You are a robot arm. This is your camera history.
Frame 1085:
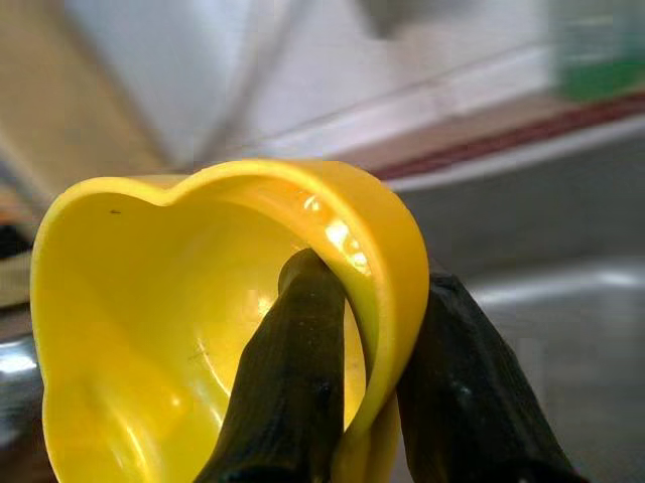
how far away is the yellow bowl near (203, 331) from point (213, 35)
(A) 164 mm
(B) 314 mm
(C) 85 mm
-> B
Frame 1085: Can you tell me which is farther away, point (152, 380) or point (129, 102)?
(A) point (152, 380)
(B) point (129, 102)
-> B
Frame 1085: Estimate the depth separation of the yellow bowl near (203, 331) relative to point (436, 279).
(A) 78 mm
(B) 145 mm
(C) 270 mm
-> A
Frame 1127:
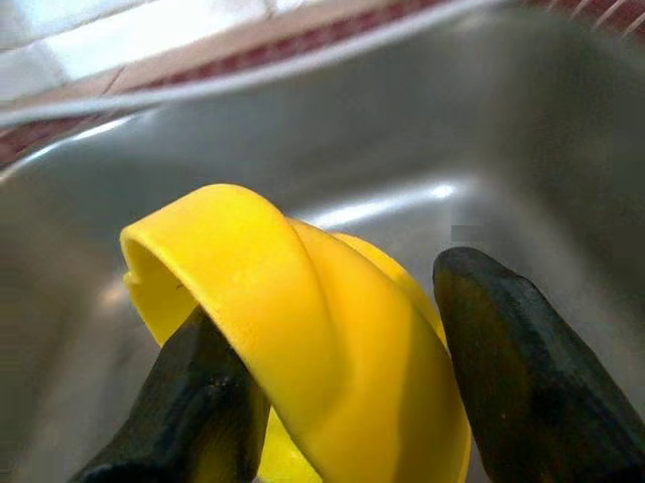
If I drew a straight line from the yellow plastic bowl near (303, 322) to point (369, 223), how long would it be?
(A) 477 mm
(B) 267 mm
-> B
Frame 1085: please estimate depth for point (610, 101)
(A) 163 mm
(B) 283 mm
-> B
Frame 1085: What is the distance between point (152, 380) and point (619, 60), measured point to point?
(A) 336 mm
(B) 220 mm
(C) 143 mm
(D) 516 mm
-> A
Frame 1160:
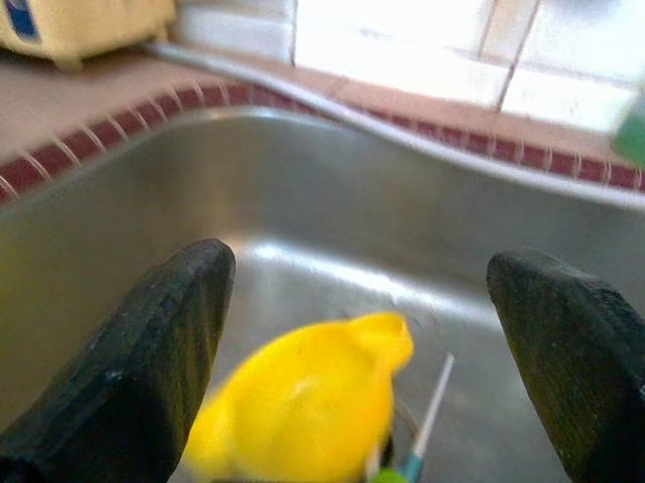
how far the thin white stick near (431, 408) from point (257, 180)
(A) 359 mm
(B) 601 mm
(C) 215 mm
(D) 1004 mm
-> C
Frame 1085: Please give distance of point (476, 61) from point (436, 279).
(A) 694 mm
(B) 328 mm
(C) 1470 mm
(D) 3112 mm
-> B
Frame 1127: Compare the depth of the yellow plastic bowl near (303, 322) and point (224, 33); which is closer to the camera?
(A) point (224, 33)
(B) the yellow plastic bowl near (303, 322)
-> B
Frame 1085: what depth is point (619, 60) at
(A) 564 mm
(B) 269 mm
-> B
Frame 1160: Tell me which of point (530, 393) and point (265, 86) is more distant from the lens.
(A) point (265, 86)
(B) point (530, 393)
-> A
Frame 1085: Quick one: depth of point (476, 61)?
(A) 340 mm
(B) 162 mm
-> A
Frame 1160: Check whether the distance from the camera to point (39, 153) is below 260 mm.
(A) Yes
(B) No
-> A
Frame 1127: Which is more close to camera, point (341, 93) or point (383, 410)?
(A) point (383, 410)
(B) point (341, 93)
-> A
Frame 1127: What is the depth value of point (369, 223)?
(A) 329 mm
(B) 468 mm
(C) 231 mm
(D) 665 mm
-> A
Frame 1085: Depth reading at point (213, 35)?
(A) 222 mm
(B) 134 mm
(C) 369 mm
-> C
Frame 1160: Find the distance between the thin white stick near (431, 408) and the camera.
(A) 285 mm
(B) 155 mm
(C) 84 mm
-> A
